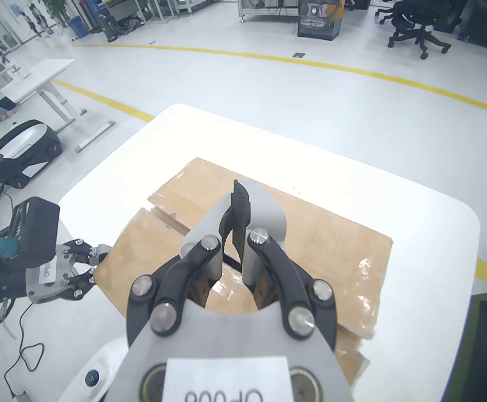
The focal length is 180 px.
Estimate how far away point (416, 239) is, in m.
0.335
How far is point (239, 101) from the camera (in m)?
1.723
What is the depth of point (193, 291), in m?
0.074
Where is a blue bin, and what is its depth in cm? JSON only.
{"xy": [77, 26], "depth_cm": 399.8}
